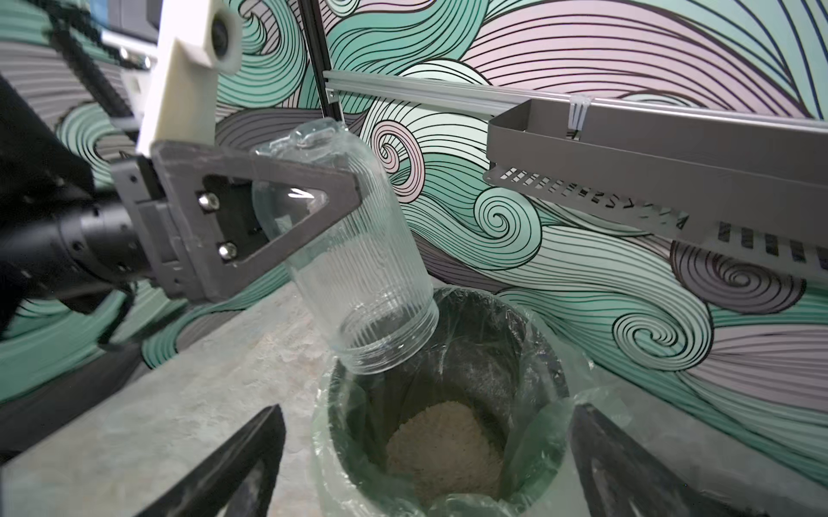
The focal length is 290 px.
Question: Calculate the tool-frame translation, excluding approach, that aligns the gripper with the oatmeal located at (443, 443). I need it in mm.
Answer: right 29 mm, down 327 mm

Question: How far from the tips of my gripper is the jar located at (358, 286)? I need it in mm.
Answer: 88 mm

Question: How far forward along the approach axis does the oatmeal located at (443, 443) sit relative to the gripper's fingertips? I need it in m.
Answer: 0.200 m

